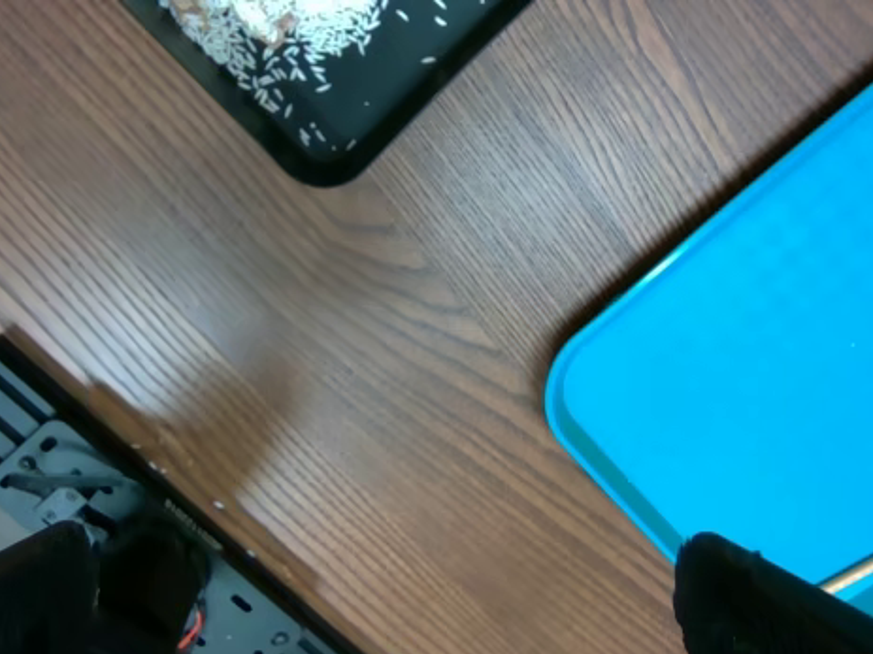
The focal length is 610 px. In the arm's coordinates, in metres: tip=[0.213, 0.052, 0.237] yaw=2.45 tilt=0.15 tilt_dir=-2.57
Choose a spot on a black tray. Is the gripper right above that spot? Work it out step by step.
Black tray: at (383, 83)
Spot straight below the gripper: (368, 259)
Offset right in the image ≈ 0.007 m
Offset up in the image ≈ 0.089 m
Image right, in the arm's axes = (cos(yaw), sin(yaw)) = (cos(2.45), sin(2.45)) = (-0.770, 0.638)
Image up, in the arm's axes = (-sin(yaw), cos(yaw)) = (-0.638, -0.770)
Move = offset right · image right + offset up · image up = 0.007 · (-0.770, 0.638) + 0.089 · (-0.638, -0.770) = (-0.062, -0.064) m
Goal = tip + move = (0.213, 0.052) + (-0.062, -0.064) = (0.151, -0.012) m
Distance to move = √((-0.062)² + (-0.064)²) = 0.089 m
Lined up (within 0.02 m)? 0.089 ≥ 0.02, so no
